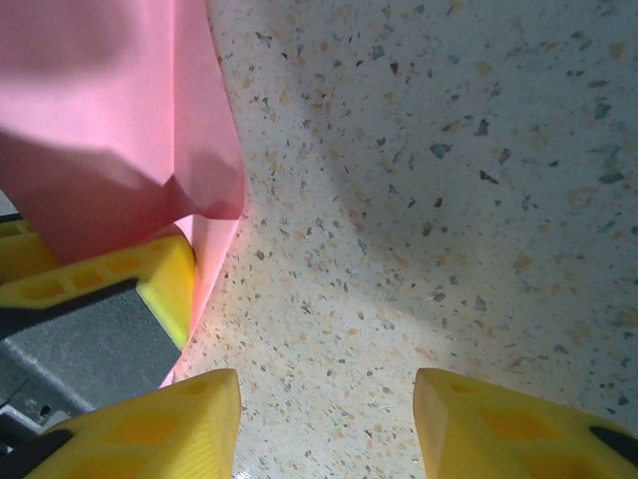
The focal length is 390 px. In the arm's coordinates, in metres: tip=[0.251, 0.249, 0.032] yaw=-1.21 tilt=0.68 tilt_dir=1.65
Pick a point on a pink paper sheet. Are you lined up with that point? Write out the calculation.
Pink paper sheet: at (121, 147)
Going straight down, the gripper lands at: (378, 345)
Gap right in the image: about -0.093 m
Gap up in the image: about 0.054 m
Image right, in the arm's axes = (cos(yaw), sin(yaw)) = (cos(-1.21), sin(-1.21)) = (0.353, -0.936)
Image up, in the arm's axes = (-sin(yaw), cos(yaw)) = (0.936, 0.353)
Move = gap right * image right + gap up * image up = -0.093 * (0.353, -0.936) + 0.054 * (0.936, 0.353) = (0.018, 0.106) m
Goal = tip + move = (0.251, 0.249) + (0.018, 0.106) = (0.269, 0.355) m
Length of the move = sqrt(0.018^2 + 0.106^2) = 0.108 m
Lined up (within 0.02 m)? 0.108 >= 0.02, so no
